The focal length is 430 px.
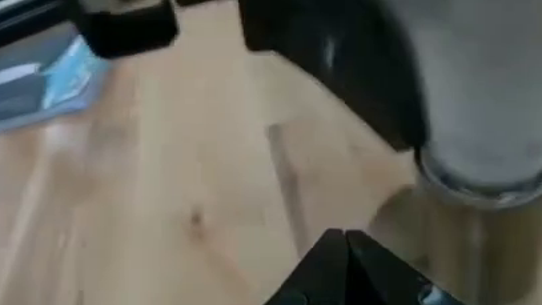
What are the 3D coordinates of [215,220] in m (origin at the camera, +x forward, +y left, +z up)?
(0.237, 0.030, -0.037)

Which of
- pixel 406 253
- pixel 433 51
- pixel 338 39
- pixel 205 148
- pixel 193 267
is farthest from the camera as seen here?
pixel 205 148

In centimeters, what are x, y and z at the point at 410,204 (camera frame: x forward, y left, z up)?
(20.2, -6.7, -2.5)

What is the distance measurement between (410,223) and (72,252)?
19.3 centimetres

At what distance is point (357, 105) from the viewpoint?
129 millimetres

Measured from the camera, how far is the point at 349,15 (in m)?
0.121

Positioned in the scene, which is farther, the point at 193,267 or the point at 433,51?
the point at 193,267

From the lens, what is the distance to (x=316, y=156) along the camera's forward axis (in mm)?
245

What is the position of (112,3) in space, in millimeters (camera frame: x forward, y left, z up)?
(149, 52, 49)

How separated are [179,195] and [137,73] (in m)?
0.167

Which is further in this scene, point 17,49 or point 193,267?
point 17,49

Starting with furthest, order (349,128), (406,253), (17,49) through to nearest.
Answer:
(17,49) > (349,128) > (406,253)

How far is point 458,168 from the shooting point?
0.115m

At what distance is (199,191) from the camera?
258mm

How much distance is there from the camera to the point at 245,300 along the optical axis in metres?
0.197

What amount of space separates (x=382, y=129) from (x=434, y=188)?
0.023 metres

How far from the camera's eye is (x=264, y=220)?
22.6 cm

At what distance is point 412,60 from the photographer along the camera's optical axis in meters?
0.116

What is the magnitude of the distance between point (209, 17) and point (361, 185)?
0.873 ft

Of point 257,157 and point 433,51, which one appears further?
point 257,157

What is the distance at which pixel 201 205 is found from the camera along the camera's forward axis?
249 mm

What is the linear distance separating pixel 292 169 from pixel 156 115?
0.442 feet

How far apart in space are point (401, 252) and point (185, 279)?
10.7cm
